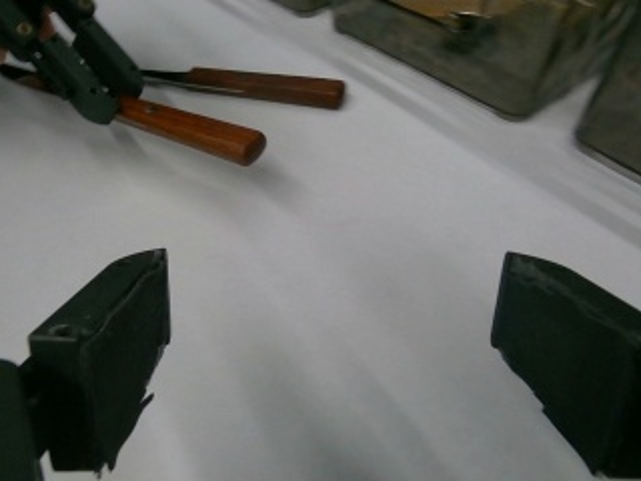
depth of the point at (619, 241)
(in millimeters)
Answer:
172mm.
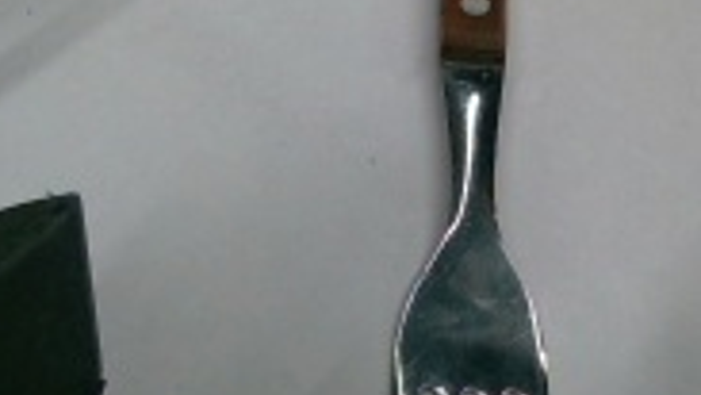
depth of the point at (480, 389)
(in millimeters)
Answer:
129mm.
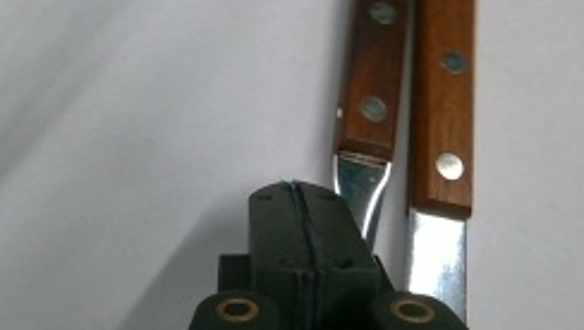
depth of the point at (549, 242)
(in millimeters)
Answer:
121mm.
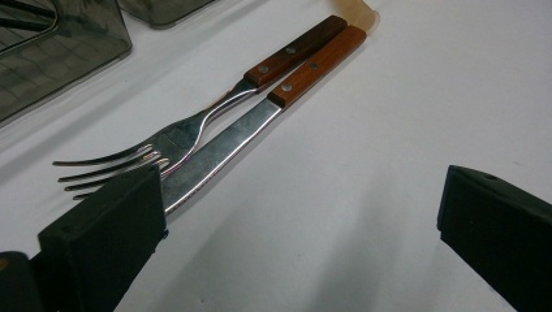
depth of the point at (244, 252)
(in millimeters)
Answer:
114mm.
